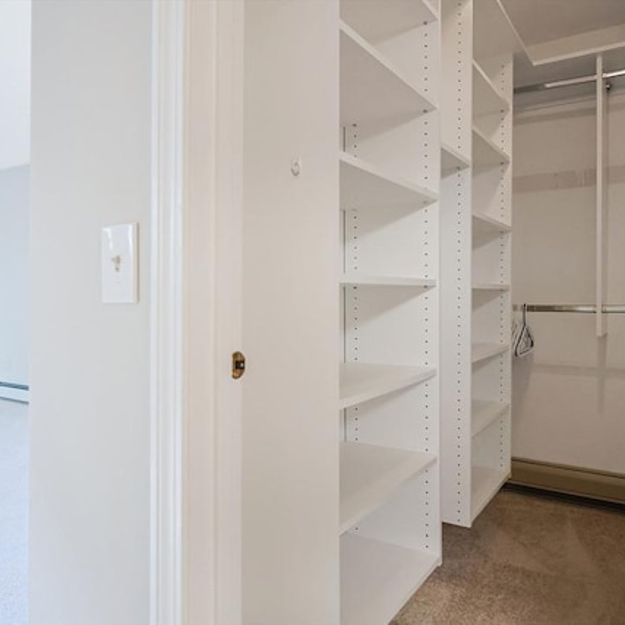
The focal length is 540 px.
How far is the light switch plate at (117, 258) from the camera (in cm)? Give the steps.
Edges: (119, 224), (119, 303)
Physical span ≈ 12.4 cm
Apparent span = 303 - 224 = 79 px
Depth = focal length × physical span / apparent span = 540 × 12.4 / 79 = 84.8 cm
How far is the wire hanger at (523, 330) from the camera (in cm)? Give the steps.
Edges: (524, 303), (524, 356)
Physical span ≈ 26.7 cm
Apparent span = 356 - 303 = 53 px
Depth = focal length × physical span / apparent span = 540 × 26.7 / 53 = 272.0 cm
